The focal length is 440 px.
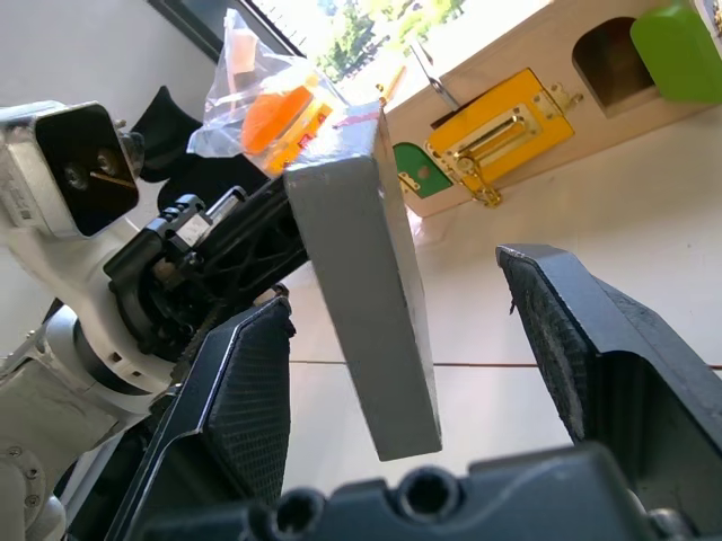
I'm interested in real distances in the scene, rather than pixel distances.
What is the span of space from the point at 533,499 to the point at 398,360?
39 millimetres

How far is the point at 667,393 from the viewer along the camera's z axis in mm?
59

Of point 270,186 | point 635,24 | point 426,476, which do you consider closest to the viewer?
point 426,476

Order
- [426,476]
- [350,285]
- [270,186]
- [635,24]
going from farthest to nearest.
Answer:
[635,24], [270,186], [350,285], [426,476]

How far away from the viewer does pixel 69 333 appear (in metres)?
0.16

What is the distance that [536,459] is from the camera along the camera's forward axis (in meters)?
0.06

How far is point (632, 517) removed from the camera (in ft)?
0.17

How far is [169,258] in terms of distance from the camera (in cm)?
15.8

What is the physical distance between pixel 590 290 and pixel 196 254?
12.5 centimetres

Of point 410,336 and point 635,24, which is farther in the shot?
point 635,24

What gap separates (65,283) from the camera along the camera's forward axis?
0.481 feet

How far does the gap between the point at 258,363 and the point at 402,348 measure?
0.094 feet

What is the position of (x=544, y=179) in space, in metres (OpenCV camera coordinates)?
(0.150, -0.071, 0.361)

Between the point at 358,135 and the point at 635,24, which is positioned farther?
the point at 635,24

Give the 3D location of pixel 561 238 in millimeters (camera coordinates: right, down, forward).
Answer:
(140, -20, 308)

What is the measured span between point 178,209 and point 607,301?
15.1 cm

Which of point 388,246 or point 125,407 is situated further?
point 125,407

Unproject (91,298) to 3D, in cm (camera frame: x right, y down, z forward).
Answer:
(-9.3, 1.1, 15.1)

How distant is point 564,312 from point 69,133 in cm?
15.6

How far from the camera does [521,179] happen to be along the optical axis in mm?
379

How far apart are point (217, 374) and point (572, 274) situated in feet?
0.21

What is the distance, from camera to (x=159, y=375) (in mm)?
160

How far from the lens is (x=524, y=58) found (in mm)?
298
